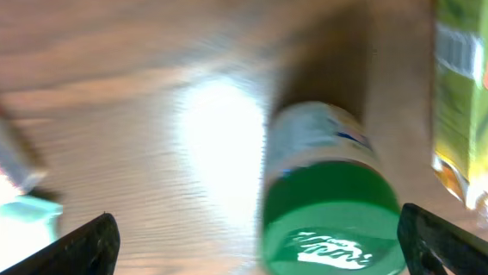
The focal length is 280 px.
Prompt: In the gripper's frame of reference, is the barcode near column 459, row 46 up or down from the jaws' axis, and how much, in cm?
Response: Up 5.3 centimeters

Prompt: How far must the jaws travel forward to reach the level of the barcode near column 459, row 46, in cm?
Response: 6.2 centimeters

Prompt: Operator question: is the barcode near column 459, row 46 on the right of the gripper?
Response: Yes

